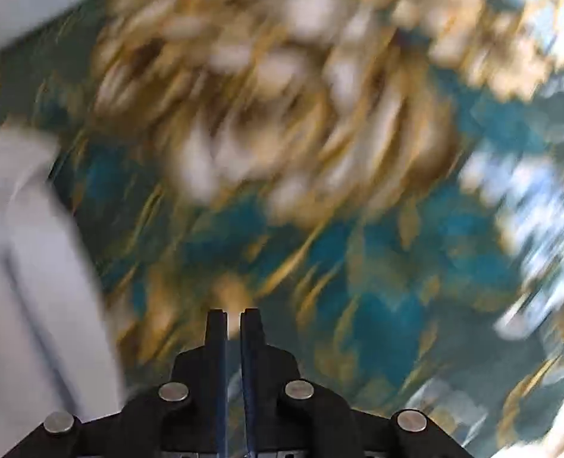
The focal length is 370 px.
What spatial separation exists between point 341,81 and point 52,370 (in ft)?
0.839

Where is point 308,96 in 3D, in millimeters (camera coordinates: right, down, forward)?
(16, -72, 190)

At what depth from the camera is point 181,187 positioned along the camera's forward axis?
19.4 cm

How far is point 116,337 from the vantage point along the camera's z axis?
0.195 m

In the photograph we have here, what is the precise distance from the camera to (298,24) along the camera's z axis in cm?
19.2

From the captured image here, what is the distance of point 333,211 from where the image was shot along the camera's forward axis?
0.610 ft

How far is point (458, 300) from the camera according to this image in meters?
0.178

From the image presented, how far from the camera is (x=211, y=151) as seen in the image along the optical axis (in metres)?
0.193

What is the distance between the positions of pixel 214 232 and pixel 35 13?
223 millimetres

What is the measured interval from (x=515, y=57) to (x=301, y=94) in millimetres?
145

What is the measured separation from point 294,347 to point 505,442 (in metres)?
0.156

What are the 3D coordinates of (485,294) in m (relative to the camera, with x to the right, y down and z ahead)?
(0.113, 0.035, 0.176)

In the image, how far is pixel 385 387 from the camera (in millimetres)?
179

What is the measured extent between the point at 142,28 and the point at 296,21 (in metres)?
0.100

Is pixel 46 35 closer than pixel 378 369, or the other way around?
pixel 378 369

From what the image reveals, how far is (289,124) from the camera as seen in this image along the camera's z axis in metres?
0.190

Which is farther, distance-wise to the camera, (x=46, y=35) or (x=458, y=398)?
(x=46, y=35)

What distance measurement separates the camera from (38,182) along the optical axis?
18.1 centimetres

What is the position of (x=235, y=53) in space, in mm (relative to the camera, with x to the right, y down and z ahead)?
(-25, -102, 195)

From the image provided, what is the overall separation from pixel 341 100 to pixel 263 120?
0.044 metres
